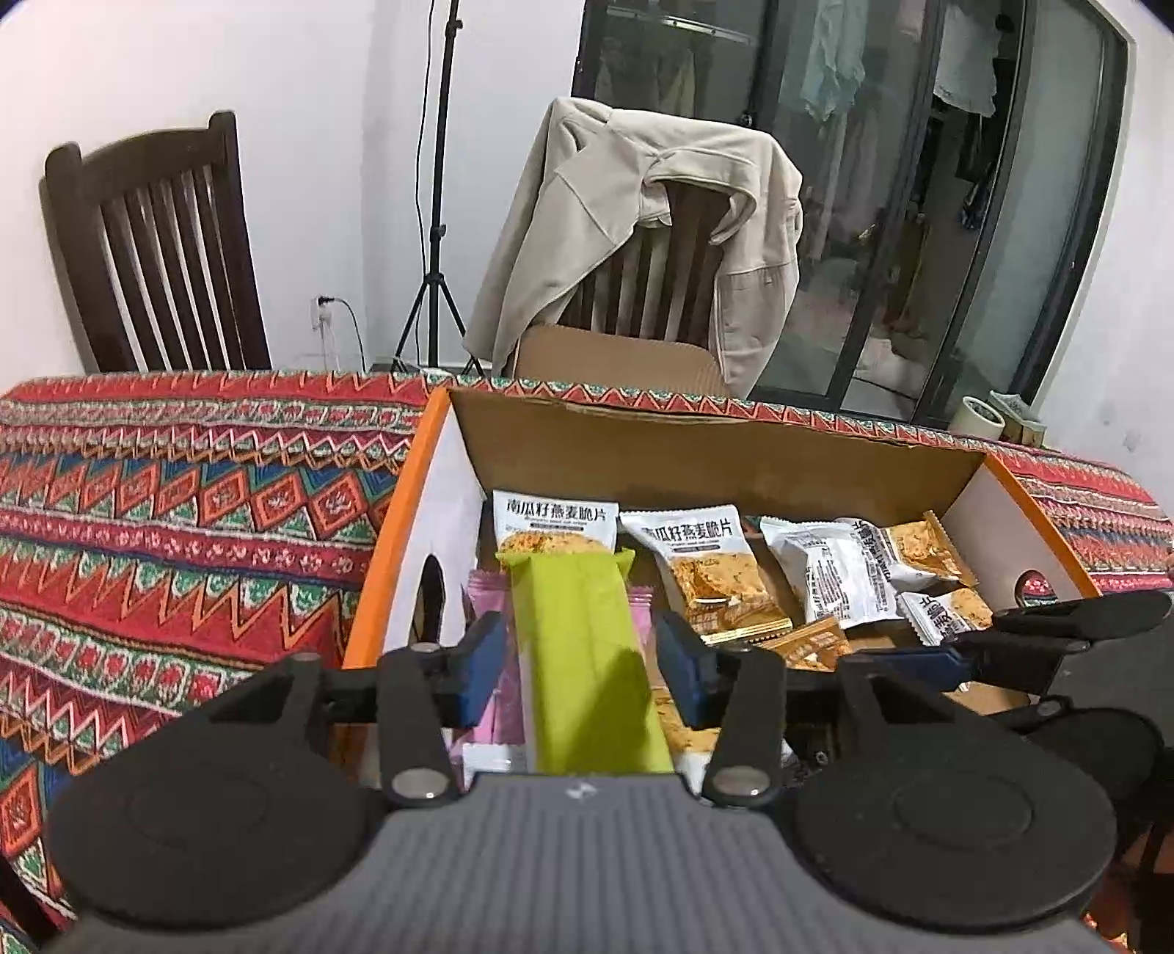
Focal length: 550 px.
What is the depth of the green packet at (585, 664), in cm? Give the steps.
True size ≈ 3.6 cm
Endpoints: (527, 672), (642, 657)
Size in the image = √((642 − 527)² + (672 − 657)²) = 116 px
Depth = focal length × true size / size in the image = 550 × 3.6 / 116 = 17.1 cm
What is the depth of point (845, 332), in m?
1.827
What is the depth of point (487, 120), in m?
1.224
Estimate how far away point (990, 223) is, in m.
1.476
